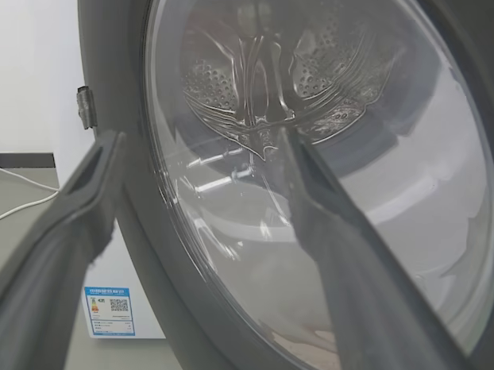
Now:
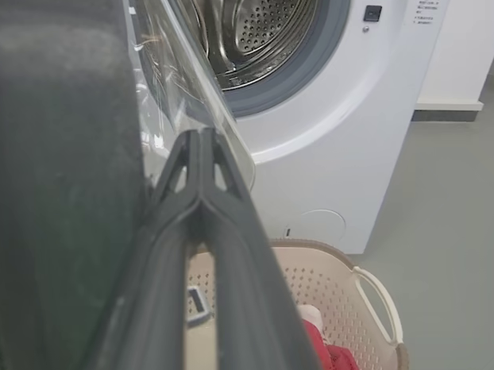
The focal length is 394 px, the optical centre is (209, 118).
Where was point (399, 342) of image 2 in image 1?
out of view
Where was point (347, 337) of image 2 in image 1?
out of view
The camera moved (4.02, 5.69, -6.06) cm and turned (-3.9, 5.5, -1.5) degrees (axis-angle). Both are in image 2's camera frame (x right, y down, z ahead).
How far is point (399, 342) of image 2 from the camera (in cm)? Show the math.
In image 1: out of view, so can't triangulate
Depth by eye: about 45.7 cm
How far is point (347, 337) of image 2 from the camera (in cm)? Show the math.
In image 1: out of view, so can't triangulate
Depth by eye: about 56.2 cm
